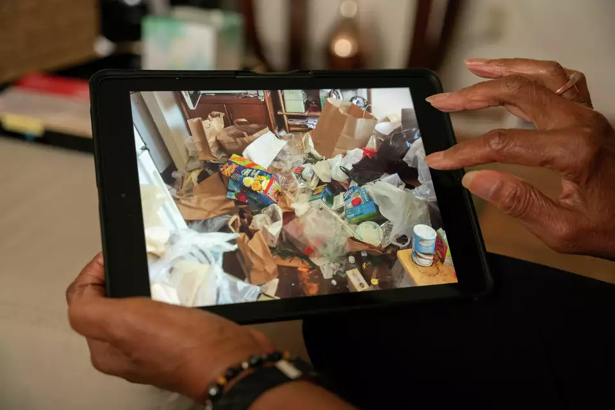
Determine the length of the tablet. Use inches. Round it.
Answer: 11 in
What's the depth of the beaded bracelet in this frame (inches)? Round it.
Answer: 12 in
Could you estimate how far the tablet is from the camera (inches)? Round it.
Answer: 16 in
